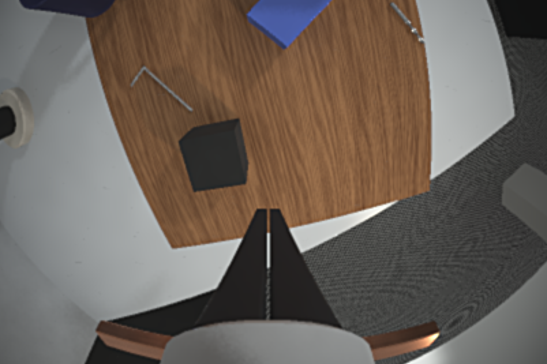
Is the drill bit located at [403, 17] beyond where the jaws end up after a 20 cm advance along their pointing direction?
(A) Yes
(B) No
(B) No
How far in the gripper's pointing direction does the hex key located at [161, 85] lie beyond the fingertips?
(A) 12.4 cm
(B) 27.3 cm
(A) 12.4 cm
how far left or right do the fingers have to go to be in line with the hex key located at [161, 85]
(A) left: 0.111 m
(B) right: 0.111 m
(A) left: 0.111 m
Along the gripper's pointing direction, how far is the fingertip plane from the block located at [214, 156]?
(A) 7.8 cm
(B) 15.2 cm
(A) 7.8 cm
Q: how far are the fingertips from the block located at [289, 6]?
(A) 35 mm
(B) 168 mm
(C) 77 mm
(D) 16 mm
(B) 168 mm
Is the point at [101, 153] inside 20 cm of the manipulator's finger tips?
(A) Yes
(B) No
(B) No
